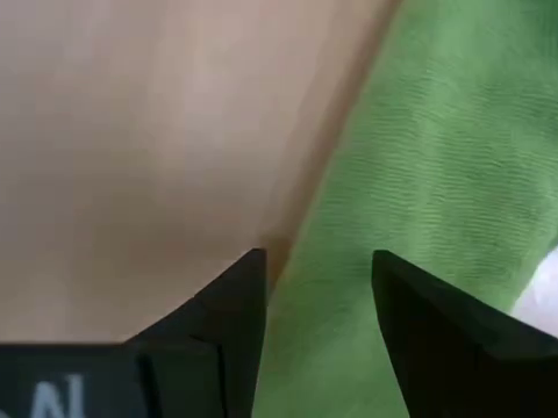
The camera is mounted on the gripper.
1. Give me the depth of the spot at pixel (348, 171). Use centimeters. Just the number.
11.8
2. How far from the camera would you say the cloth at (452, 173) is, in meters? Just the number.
0.124
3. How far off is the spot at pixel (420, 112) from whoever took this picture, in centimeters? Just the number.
11.8
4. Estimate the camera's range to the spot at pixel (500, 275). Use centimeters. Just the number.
13.0
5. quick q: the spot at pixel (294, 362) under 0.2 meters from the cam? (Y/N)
Y
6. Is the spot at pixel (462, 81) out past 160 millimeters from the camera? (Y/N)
N
